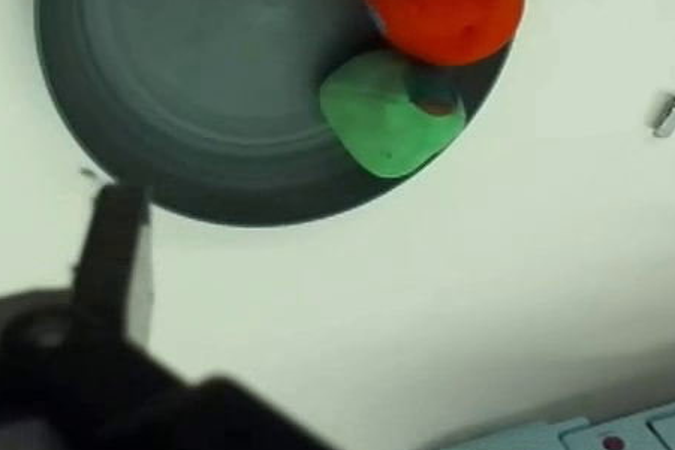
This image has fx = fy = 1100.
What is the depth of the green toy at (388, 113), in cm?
55.8
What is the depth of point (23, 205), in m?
0.60
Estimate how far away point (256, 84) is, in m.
0.59
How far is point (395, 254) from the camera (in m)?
0.66
